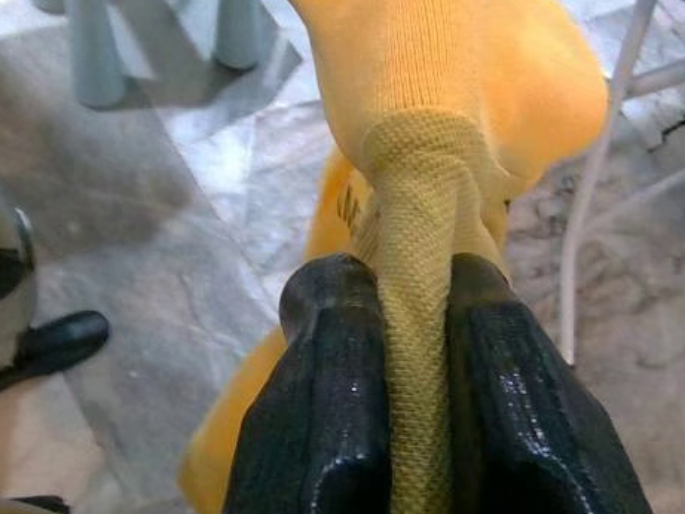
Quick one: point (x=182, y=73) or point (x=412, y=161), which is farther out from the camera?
point (x=182, y=73)
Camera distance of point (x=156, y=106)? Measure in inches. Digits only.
41.3
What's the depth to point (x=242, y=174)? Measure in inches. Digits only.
40.5
